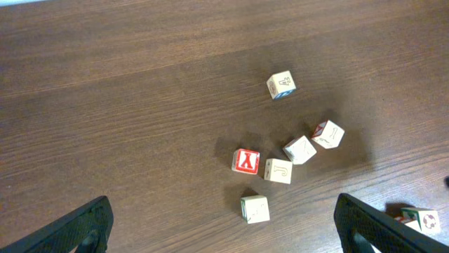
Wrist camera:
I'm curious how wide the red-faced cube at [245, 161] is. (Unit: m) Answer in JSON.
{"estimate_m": 0.036}
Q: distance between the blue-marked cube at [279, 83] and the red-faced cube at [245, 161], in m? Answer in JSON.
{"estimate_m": 0.129}
